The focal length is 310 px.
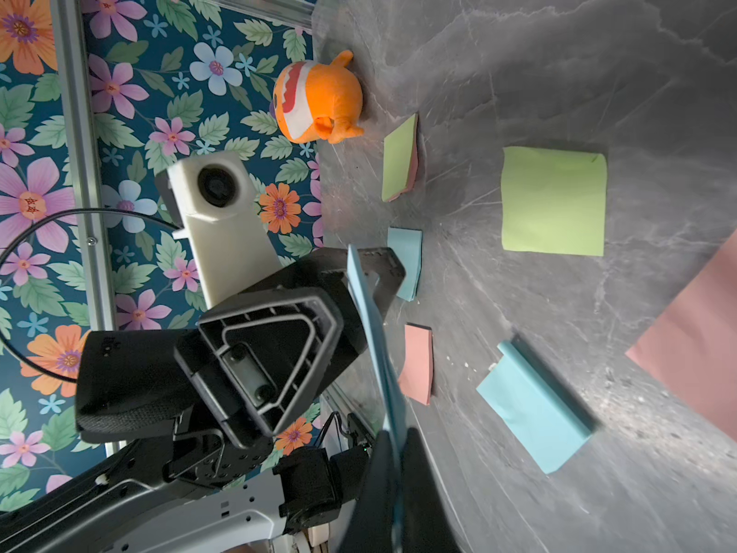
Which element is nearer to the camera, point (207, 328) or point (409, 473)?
point (409, 473)

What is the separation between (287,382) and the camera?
5.84 inches

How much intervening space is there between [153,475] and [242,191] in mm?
220

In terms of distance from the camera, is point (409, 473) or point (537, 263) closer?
point (409, 473)

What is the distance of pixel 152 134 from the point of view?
607 millimetres

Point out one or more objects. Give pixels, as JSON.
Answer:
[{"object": "loose blue page", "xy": [371, 325]}]

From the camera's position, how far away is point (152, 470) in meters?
0.252

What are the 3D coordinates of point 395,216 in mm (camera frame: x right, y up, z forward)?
(36, 71, 389)

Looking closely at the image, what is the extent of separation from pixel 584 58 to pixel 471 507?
36.0cm

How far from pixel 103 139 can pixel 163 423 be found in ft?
1.949

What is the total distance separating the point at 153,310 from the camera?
644 mm

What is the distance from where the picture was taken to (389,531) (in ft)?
0.206

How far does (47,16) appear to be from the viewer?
52.0 cm

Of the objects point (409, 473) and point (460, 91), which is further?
point (460, 91)

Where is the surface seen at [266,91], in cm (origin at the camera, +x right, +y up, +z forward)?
(-21.7, 37.2, 67.7)

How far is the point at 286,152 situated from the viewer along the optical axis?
0.709m

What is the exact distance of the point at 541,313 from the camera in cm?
21.5

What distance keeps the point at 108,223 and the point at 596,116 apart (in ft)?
2.419
